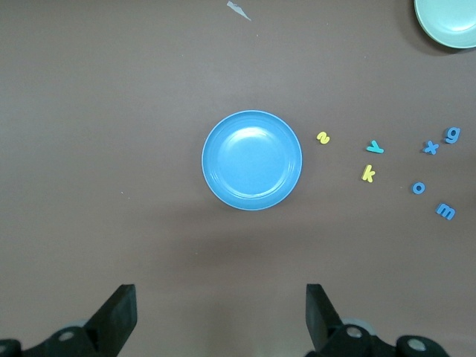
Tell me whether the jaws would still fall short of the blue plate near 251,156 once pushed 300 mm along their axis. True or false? true
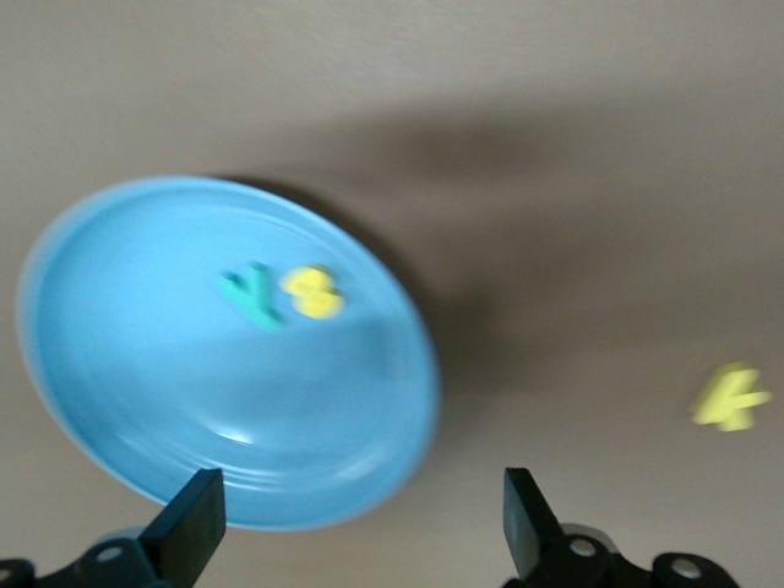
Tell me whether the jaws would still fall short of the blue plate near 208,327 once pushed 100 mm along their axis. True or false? false
